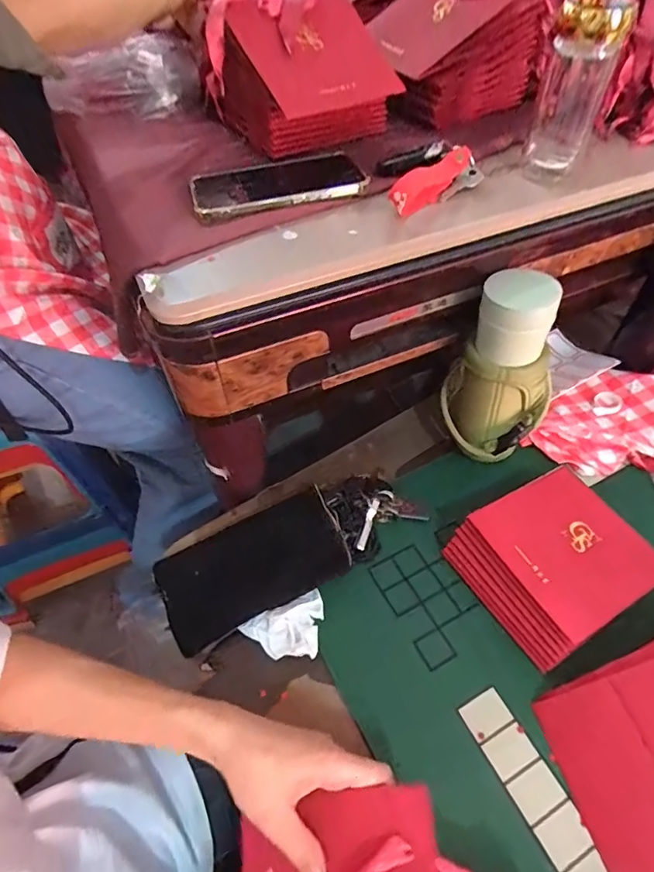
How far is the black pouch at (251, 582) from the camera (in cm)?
50.5
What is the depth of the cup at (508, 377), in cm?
52.2
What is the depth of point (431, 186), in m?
0.441
